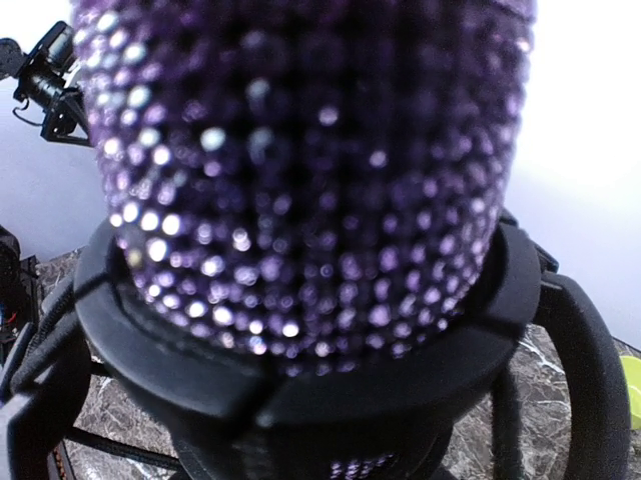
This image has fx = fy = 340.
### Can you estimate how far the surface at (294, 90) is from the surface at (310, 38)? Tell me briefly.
Approximately 0.7cm.

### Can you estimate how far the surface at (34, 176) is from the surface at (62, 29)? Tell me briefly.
Approximately 37.7cm.

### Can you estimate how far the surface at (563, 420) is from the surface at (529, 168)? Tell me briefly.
Approximately 40.3cm.

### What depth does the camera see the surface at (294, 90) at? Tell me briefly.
Looks like 3.8cm.

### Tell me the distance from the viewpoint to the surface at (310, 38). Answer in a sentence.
The camera is 3.5cm from the surface at (310, 38).

